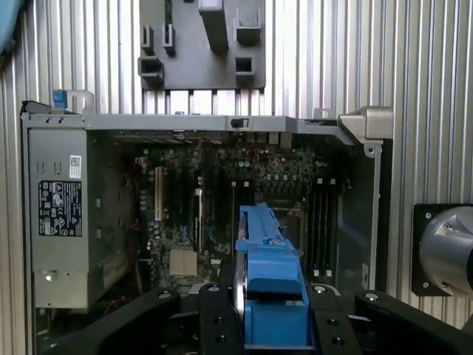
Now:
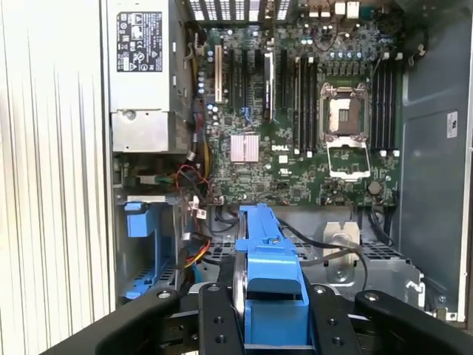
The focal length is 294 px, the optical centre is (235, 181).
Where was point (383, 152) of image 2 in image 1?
[316, 272]
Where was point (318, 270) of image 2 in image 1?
out of view
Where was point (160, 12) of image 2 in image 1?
[80, 181]
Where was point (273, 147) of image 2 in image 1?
[212, 261]
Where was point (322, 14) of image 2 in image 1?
[258, 140]
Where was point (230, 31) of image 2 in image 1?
[171, 150]
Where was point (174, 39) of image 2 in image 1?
[98, 195]
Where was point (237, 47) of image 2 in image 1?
[178, 166]
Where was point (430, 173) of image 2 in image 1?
hidden
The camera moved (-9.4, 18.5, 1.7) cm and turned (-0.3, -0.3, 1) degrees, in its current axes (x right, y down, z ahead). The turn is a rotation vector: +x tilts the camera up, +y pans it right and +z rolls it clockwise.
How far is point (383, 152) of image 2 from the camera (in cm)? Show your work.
Match in image 1: (316, 272)
Lens distortion: small
Without the rotation = (316, 272) rotated by (0.3, 0.3, -1) degrees = (319, 269)
Shift in y = 269 - 152 = 117 px
Pixels from centre = 269 - 181 = 88 px
Depth = (focal length · move down - pixels from centre · move ahead) / shift = (294 · 18.5 - 88 · 1.7) / 117 = (5439 - 149.6) / 117 = 5289.4 / 117 = 45.2 cm
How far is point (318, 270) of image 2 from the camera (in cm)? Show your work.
Match in image 1: out of view, so can't triangulate
Depth ≈ 39.5 cm
